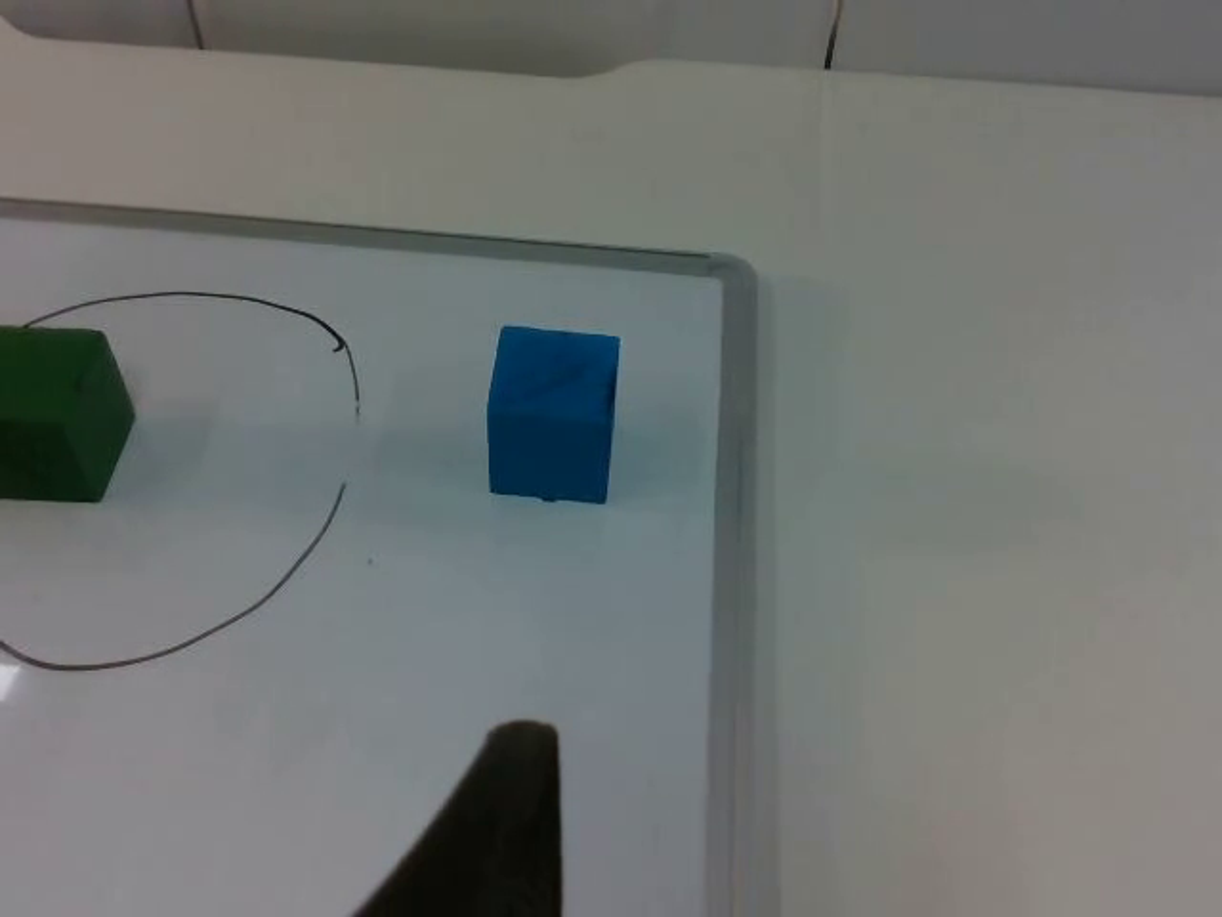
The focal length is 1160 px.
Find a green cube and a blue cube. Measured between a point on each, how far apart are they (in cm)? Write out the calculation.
Green cube: pixel (58, 436), depth ≈ 43.8 cm
Blue cube: pixel (556, 413), depth ≈ 44.2 cm
Gap across the image ≈ 18.6 cm
Depth gap = 44.2 - 43.8 = 0.4 cm
Distance = sqrt(gap across the image^2 + depth gap^2) = sqrt(18.6^2 + 0.4^2) = 18.6 cm
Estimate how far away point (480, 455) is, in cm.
49.5
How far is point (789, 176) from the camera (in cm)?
64.1
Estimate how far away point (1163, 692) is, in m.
0.433
